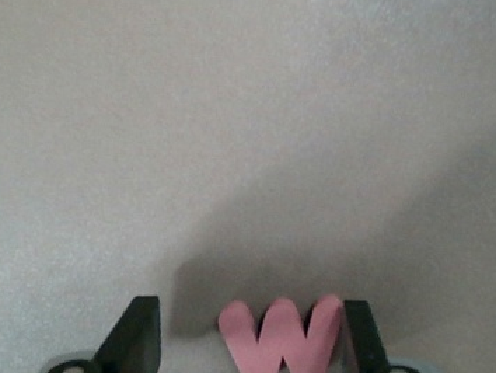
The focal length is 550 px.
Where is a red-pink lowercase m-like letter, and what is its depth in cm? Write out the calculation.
Location: (258, 358)
Edge pixels: (227, 346), (335, 339)
Apparent size = sqrt((335 - 227)**2 + (346 - 339)**2) = 108 px
Physical size ~ 3.1 cm
Distance = focal length * physical size / apparent size = 550 * 3.1 / 108 = 15.8 cm
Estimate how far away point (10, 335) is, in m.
0.17
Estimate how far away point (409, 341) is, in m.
0.16
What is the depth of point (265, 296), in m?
0.16
